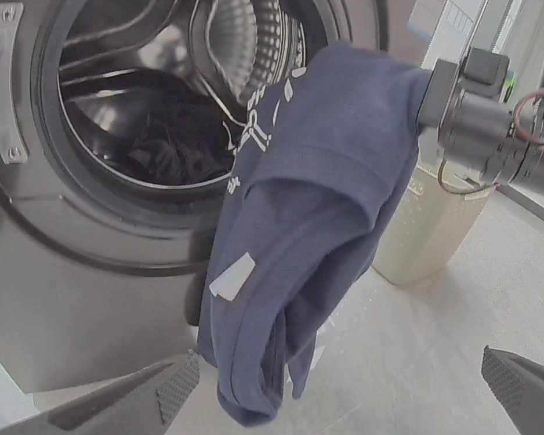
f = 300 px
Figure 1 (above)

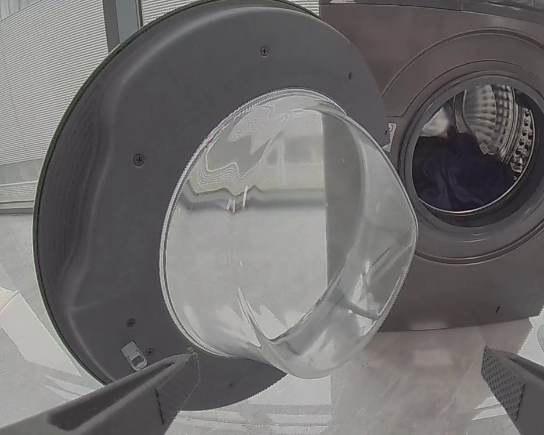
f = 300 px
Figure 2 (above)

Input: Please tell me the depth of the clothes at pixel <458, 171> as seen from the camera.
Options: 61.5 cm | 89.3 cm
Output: 61.5 cm
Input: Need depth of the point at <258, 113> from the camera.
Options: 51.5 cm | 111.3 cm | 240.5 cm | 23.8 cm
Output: 23.8 cm
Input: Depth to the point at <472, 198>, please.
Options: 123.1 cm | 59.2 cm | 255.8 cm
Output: 59.2 cm
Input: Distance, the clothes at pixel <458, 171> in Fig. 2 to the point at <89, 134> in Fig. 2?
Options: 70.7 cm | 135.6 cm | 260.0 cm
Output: 70.7 cm
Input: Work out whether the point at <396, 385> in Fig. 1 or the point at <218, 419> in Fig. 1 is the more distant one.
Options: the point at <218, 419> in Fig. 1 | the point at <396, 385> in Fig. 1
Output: the point at <396, 385> in Fig. 1
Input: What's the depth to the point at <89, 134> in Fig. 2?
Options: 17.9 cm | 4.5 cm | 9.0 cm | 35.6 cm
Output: 17.9 cm
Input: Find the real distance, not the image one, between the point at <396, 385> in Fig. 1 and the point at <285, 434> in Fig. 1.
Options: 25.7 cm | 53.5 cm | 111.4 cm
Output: 25.7 cm
